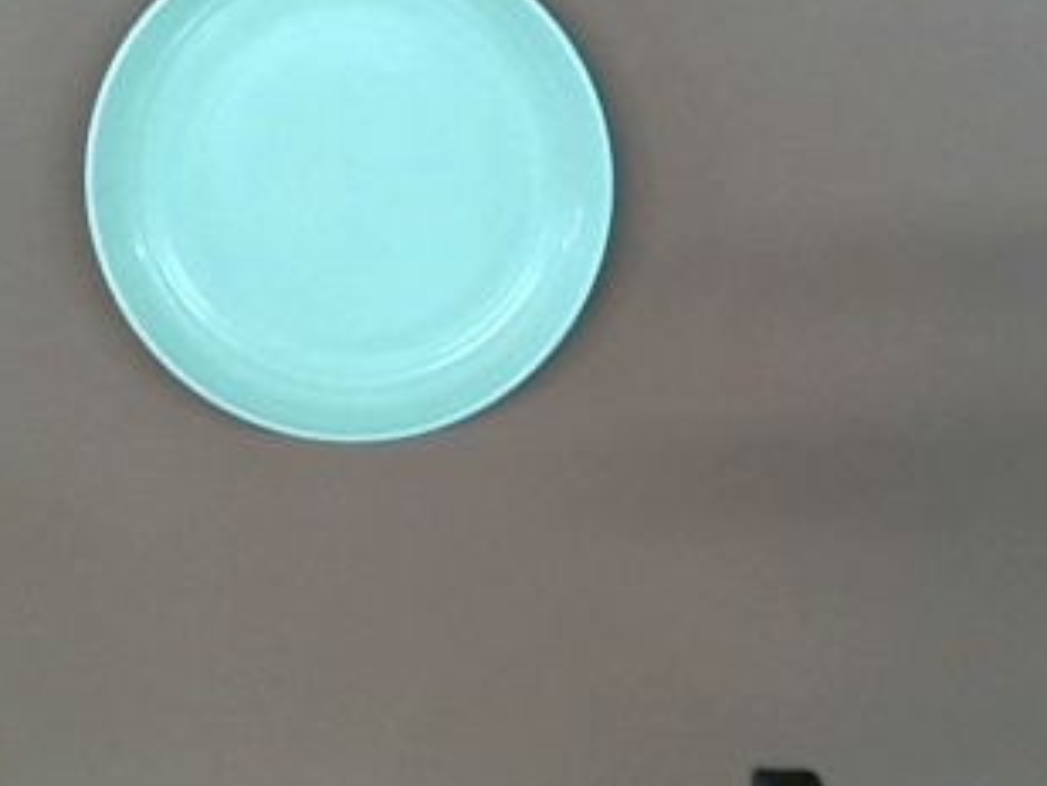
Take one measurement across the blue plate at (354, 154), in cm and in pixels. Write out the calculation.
Actual span: about 19.8 cm
Edges: (86, 181), (611, 181)
Apparent span = 611 - 86 = 525 px
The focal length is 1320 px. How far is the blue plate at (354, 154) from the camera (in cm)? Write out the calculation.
Distance = focal length * actual span / apparent span = 1320 * 19.8 / 525 = 49.8 cm
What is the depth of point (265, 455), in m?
0.545
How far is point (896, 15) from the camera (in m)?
0.503
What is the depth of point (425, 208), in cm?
51.5
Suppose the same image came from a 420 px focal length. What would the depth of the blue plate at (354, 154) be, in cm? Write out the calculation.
Distance = focal length * actual span / apparent span = 420 * 19.8 / 525 = 15.8 cm
